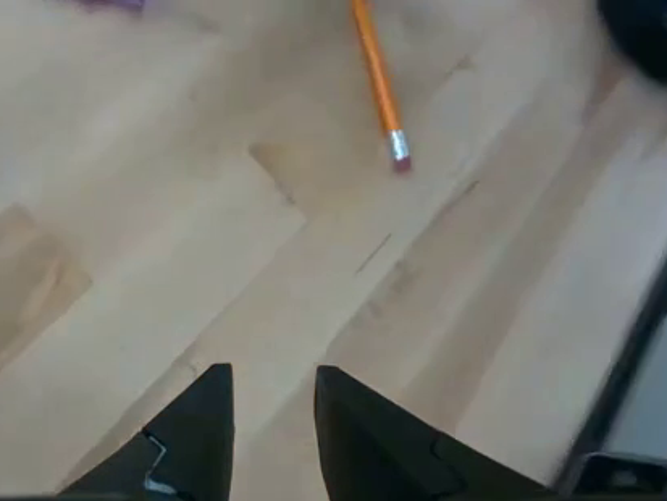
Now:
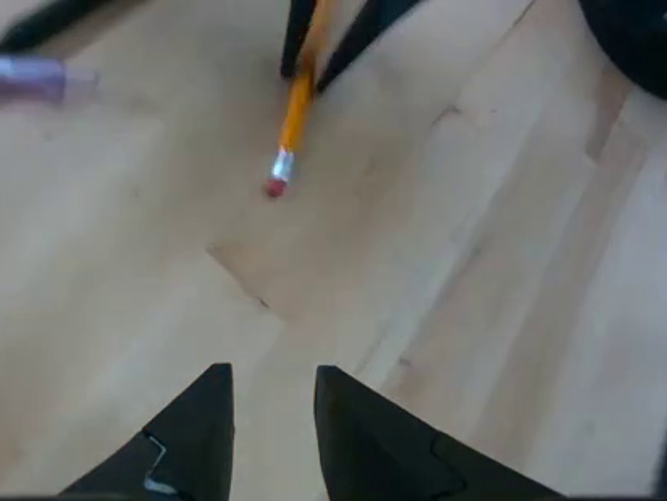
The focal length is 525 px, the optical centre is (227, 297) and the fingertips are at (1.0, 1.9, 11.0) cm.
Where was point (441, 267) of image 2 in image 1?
[438, 196]
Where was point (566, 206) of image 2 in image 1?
[552, 162]
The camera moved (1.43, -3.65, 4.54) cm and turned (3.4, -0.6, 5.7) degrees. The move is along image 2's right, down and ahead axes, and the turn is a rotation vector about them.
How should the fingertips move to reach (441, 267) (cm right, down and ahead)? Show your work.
Same point in image 1: (438, 196)
Lens distortion: small
Corrected for the turn = (438, 196) rotated by (-3.4, 0.6, -5.7) degrees = (433, 207)
Parallax in y = 207 − 267 = -60 px
Pixels from centre = 207 − 297 = -90 px
Depth = (focal length × move down − pixels from centre × move ahead) / parallax = (525 × (-3.65) − (-90) × 4.54) / (-60) = (-1916.25 − (-408.6)) / (-60) = -1507.65 / (-60) = 25.1 cm
Right of the camera = (x − centre x) × depth / focal length = (441 − 227) × 25.1 / 525 = 10.2 cm
Down from the camera = (y − centre y) × depth / focal length = (267 − 297) × 25.1 / 525 = -1.4 cm
Offset = (right, down, depth) − fingertips = (10.2, -1.4, 25.1) − (1.0, 1.9, 11.0) = (9.2, -3.3, 14.1) cm
Would the fingertips close on that exact spot? no
